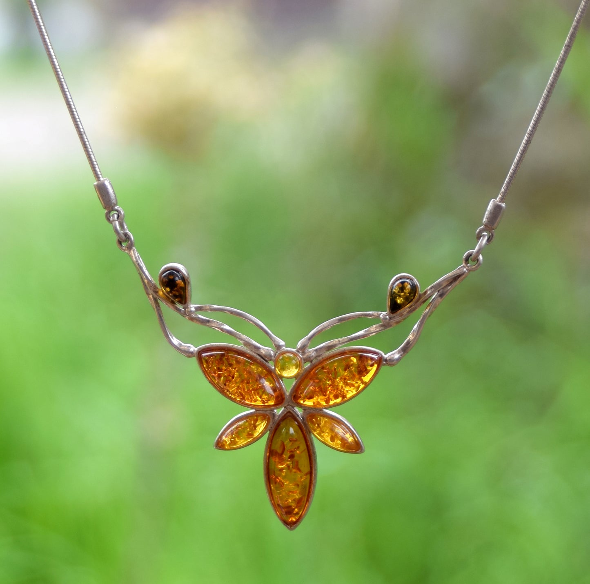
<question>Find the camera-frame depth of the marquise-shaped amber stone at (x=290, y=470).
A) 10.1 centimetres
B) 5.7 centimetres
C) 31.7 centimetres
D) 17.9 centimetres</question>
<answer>D) 17.9 centimetres</answer>
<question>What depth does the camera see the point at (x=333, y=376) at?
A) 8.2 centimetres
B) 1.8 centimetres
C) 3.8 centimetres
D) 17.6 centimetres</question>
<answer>D) 17.6 centimetres</answer>
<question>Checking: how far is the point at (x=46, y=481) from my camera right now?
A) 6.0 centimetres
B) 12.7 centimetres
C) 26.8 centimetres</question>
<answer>C) 26.8 centimetres</answer>
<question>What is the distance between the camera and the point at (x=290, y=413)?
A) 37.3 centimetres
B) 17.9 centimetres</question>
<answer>B) 17.9 centimetres</answer>
